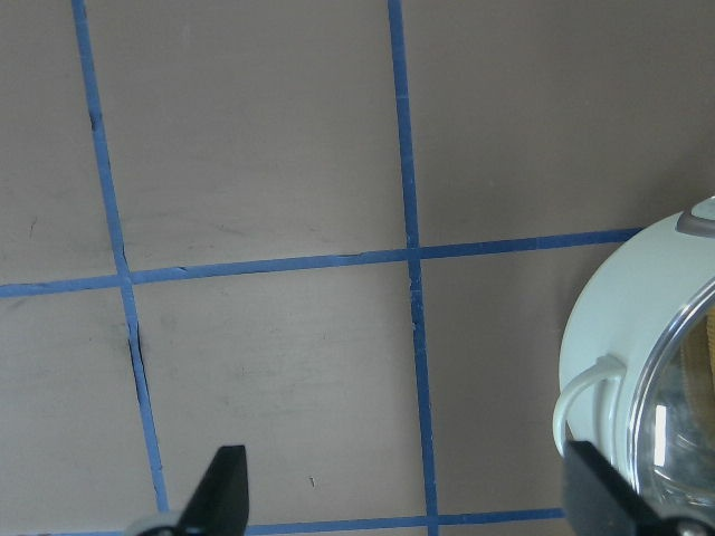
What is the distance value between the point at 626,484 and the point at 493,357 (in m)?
0.311

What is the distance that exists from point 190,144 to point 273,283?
12.8 centimetres

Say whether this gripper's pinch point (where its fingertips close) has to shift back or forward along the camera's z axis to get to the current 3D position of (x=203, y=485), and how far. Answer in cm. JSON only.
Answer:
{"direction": "back", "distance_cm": 3.8}

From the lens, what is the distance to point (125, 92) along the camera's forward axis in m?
0.404

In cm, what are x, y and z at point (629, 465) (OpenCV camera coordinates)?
(15.2, 11.3, 29.3)

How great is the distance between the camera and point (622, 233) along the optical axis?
40.5 centimetres

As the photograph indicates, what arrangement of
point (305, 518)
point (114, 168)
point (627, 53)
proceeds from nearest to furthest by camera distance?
point (627, 53) → point (114, 168) → point (305, 518)

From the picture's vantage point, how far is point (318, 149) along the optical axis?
0.405 m

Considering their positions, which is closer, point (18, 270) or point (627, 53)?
point (627, 53)

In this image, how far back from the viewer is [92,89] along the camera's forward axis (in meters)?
0.405

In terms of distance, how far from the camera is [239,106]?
402 mm

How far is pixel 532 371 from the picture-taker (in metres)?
0.427

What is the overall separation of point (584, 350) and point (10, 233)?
0.458 m

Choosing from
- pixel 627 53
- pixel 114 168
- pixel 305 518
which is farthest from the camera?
pixel 305 518

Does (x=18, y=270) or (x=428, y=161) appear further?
(x=18, y=270)

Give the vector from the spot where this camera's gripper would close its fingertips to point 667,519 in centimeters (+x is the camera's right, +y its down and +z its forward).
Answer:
(5.2, -0.6, -5.4)

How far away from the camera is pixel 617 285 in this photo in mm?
343

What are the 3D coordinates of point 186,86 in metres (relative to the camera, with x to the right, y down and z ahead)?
(-0.137, -0.141, 0.402)

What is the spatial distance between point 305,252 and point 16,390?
286mm

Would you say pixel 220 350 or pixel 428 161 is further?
pixel 220 350

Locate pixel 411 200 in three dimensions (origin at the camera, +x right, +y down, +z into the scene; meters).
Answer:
(0.039, -0.053, 0.408)

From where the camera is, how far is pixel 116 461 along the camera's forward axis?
0.458 m

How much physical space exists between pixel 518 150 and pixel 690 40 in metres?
0.146

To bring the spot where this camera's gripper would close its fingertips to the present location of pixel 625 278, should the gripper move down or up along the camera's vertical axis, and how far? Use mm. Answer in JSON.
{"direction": "up", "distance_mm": 51}

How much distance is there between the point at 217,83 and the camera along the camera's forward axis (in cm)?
40.0

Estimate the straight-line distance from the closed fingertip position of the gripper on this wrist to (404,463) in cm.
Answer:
30.7

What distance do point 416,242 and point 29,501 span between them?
0.423m
